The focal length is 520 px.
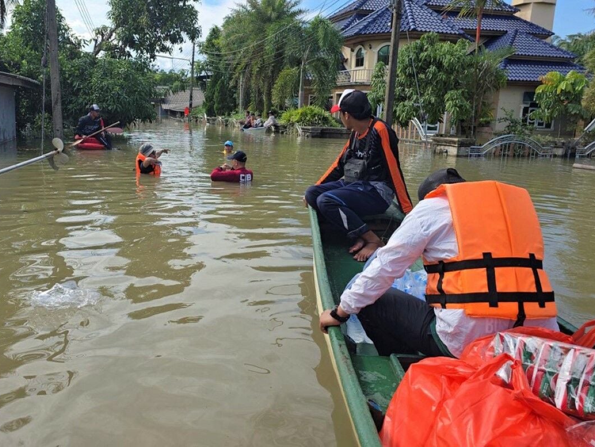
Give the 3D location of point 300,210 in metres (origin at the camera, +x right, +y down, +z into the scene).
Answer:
(0.05, -0.23, 8.76)

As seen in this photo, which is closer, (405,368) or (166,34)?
(405,368)

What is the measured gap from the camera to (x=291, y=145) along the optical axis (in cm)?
2261

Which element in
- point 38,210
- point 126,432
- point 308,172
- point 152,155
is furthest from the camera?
point 308,172

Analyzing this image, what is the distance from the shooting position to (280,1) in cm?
3791

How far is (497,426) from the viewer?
1.73m

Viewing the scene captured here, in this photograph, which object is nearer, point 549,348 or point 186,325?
point 549,348

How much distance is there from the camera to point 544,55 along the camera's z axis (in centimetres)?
2792

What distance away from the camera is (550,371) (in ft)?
6.15

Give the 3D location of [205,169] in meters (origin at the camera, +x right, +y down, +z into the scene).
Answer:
(-2.41, -1.43, 13.56)

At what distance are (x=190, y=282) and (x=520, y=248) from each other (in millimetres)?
3522

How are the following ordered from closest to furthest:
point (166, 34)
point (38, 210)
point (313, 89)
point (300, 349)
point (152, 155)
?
1. point (300, 349)
2. point (38, 210)
3. point (152, 155)
4. point (166, 34)
5. point (313, 89)

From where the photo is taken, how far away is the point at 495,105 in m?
27.9

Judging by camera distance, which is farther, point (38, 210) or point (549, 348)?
point (38, 210)

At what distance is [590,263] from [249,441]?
5.41 meters

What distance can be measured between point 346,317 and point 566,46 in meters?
55.2

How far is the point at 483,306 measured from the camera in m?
2.36

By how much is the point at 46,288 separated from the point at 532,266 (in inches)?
167

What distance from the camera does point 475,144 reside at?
70.1 feet

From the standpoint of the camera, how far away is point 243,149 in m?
19.8

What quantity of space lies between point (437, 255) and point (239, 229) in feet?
16.4

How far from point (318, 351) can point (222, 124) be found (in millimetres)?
40430

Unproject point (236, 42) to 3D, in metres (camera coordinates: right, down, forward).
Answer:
(-5.09, -14.99, 42.69)
